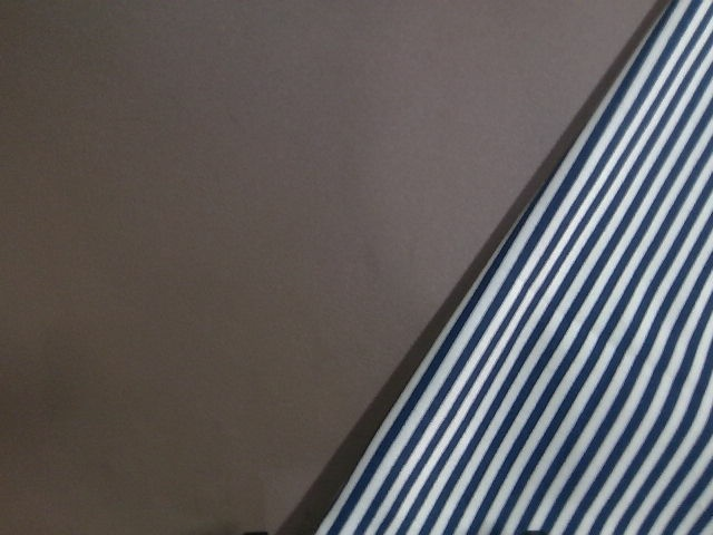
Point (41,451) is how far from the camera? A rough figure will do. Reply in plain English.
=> Roughly 0.16 m.
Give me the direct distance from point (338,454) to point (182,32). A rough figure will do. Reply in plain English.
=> roughly 0.14 m
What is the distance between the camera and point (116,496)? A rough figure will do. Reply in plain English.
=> I'd estimate 0.16 m.
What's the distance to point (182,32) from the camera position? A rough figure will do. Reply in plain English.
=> 0.16 m or so.
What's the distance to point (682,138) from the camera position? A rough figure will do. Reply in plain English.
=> Looks like 0.17 m.
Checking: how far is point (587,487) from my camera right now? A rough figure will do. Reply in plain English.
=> 0.16 m.
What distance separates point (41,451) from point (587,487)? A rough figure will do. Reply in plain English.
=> Around 0.17 m.
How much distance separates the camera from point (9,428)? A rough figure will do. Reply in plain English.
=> I'd estimate 0.16 m.
